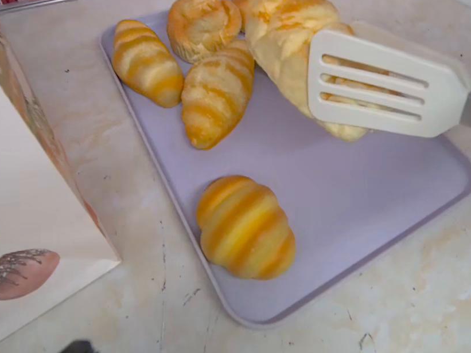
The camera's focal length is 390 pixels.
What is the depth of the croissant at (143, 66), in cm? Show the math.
Actual size ≈ 5.5 cm
Edges: (125, 83), (166, 47)
Apparent size = √((166 − 125)² + (83 − 47)²) = 55 px
Depth = focal length × actual size ÷ apparent size = 390 × 5.5 ÷ 55 = 39.0 cm
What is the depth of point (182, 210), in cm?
33.7
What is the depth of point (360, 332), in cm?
29.1
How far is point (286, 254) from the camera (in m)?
0.30
